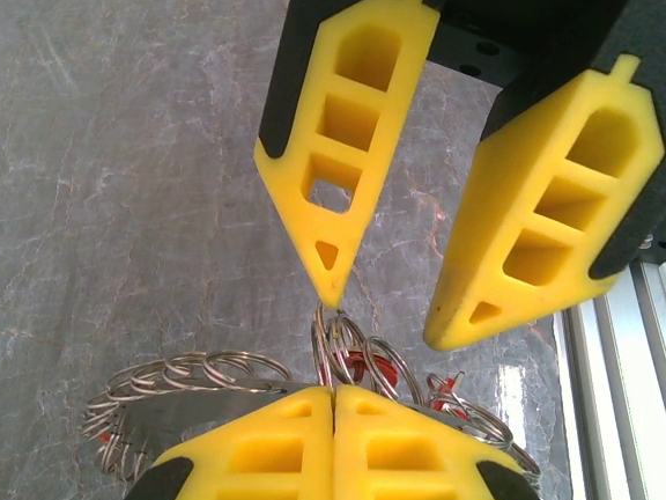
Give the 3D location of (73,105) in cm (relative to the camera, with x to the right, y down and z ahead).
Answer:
(-22.9, -12.7, 39.3)

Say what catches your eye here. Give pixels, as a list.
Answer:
- red-tagged keys (362, 370)

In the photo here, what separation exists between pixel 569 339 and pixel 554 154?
239 millimetres

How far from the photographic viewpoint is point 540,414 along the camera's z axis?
0.835ft

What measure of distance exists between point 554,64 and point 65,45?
0.50 metres

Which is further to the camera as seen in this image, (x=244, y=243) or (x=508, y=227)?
(x=244, y=243)

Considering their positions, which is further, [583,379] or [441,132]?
[441,132]

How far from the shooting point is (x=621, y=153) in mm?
82

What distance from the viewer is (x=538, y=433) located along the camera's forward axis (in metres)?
0.25

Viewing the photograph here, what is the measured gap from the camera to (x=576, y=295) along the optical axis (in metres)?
0.09

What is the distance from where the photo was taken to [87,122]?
1.250 ft

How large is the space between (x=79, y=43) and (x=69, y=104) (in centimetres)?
10.2

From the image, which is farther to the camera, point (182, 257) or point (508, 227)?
point (182, 257)

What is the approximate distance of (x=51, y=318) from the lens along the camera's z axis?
27.5cm

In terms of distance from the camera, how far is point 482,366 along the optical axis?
0.884ft

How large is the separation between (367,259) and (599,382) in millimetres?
157

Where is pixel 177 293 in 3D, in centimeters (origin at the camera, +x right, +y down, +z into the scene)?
(-9.9, 2.8, 29.0)

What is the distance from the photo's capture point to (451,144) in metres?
0.38
